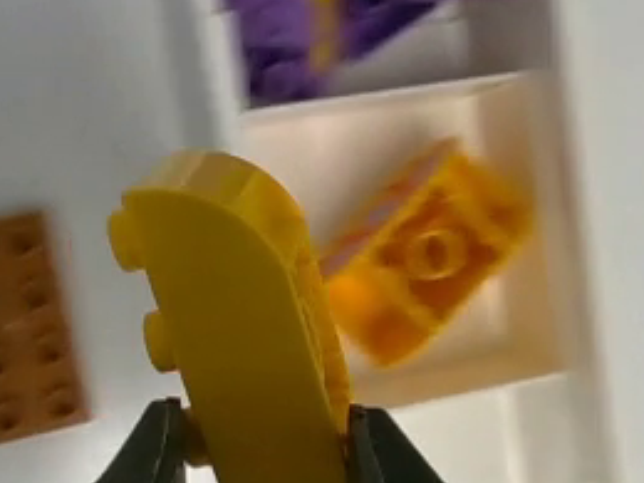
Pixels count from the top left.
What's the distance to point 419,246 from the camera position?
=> 26.8 centimetres
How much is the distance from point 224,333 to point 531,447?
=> 20.6 centimetres
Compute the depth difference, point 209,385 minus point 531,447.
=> -18.0 centimetres
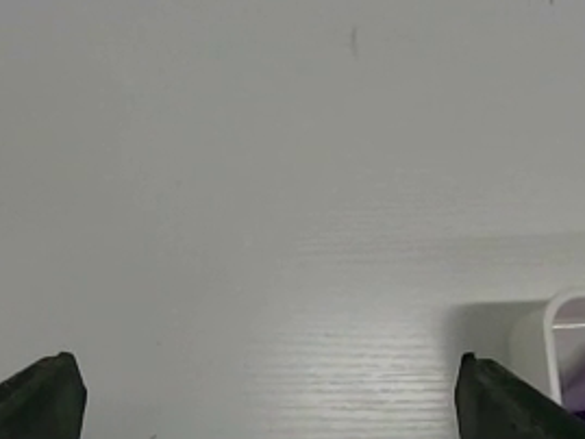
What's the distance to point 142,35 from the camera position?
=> 39.6 centimetres
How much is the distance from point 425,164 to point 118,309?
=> 15.8 centimetres
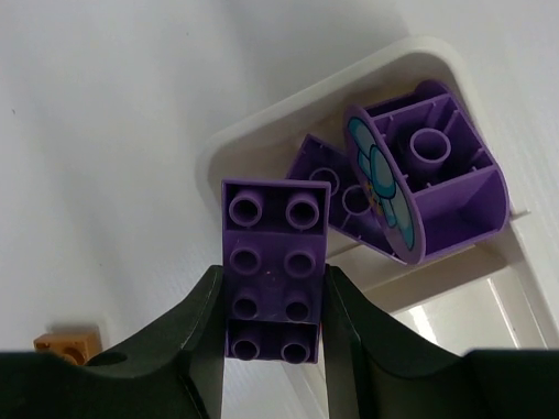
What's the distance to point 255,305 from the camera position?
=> 13.0 centimetres
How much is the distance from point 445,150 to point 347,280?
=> 5.5 centimetres
